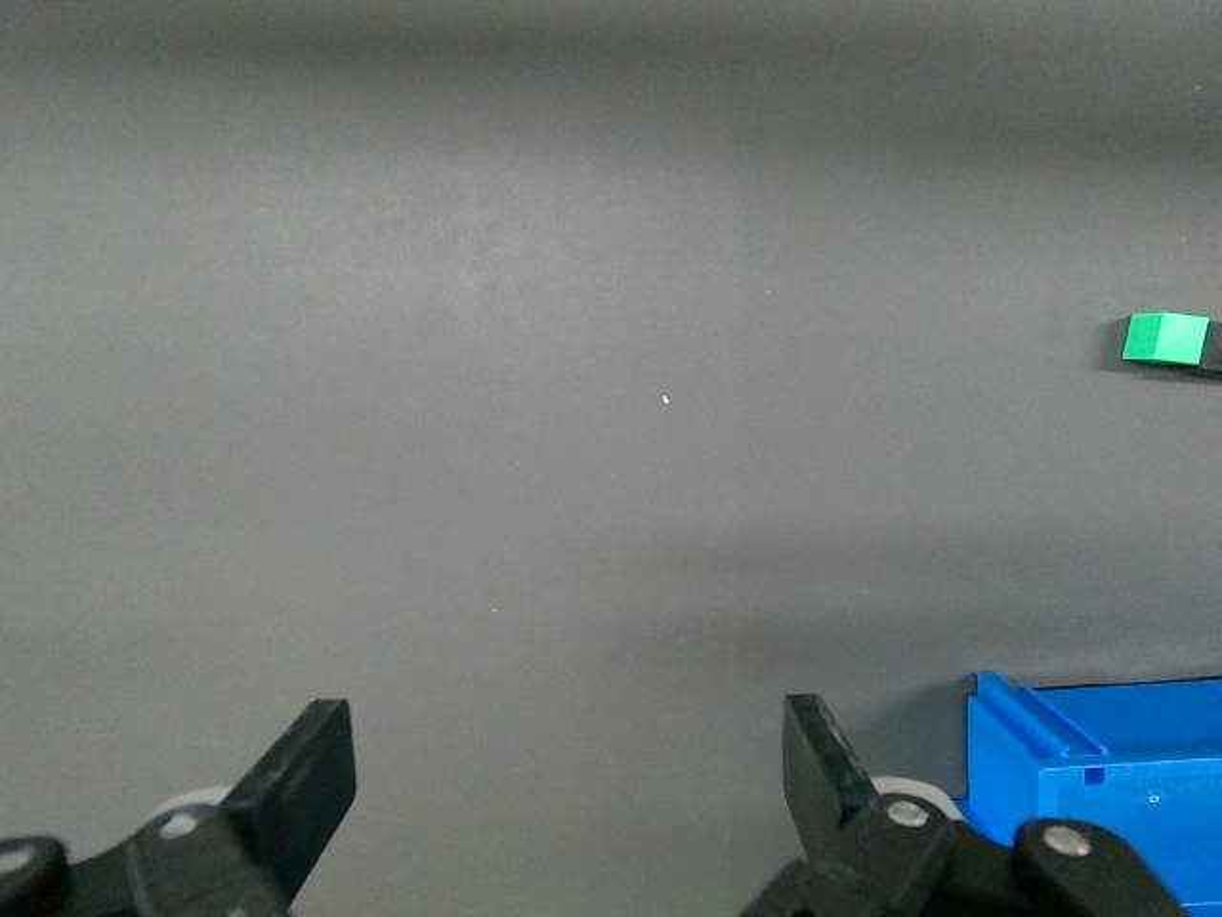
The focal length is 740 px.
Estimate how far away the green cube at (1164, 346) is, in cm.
53.3
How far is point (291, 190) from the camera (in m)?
0.58
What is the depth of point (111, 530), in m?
0.62
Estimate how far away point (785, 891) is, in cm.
8.3
